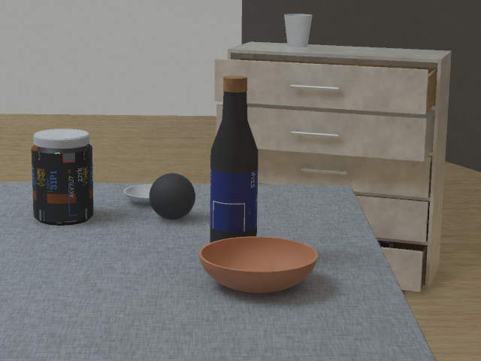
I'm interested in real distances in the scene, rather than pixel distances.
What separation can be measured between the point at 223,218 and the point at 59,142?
0.28 m

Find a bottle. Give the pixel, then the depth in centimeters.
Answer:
(234, 168), 130.5 centimeters

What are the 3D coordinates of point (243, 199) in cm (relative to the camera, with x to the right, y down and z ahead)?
(0.3, 2.4, 131.7)

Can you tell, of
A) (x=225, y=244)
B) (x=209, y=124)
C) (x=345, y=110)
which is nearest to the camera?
(x=225, y=244)

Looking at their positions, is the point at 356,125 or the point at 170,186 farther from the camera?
the point at 356,125

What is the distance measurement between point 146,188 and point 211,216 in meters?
0.34

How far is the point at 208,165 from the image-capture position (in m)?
4.73

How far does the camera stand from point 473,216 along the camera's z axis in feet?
12.90

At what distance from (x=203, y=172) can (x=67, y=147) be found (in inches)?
122.89

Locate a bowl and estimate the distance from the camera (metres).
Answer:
[258, 259], 1.300 metres

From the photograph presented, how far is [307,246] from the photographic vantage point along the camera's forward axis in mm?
1272

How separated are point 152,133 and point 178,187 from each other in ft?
13.05

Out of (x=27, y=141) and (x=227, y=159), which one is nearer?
(x=227, y=159)

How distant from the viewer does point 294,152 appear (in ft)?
10.31

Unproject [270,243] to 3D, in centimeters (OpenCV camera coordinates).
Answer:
(3.8, 7.8, 130.5)

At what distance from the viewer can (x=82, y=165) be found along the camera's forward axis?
1478mm

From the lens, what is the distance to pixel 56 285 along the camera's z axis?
1239 mm

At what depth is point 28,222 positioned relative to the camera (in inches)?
59.19

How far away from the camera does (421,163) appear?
303.3cm
